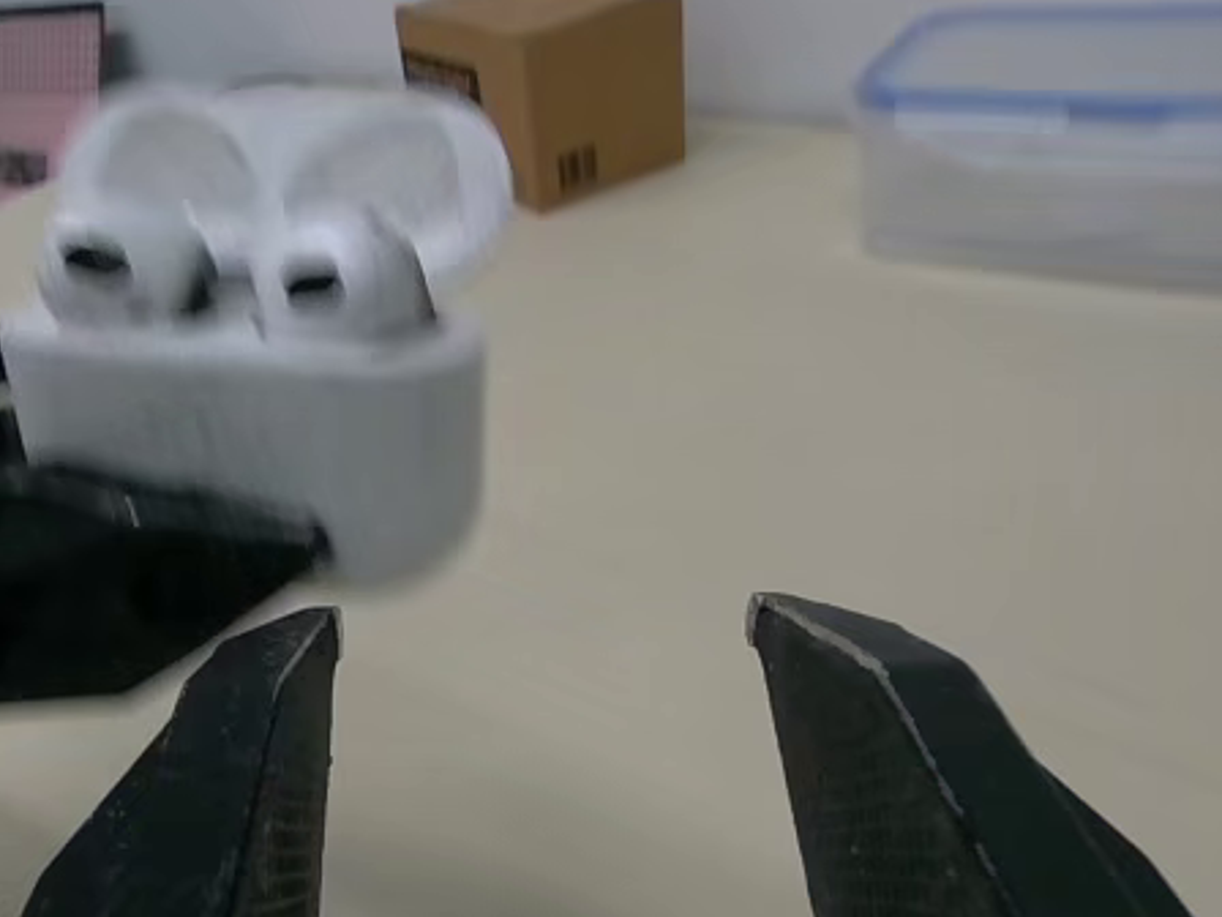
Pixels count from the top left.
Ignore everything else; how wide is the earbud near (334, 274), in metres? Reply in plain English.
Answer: Measured across, the earbud near (334, 274) comes to 0.019 m.
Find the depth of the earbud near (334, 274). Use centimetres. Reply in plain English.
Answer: Looking through the camera, the earbud near (334, 274) is about 12.0 cm away.
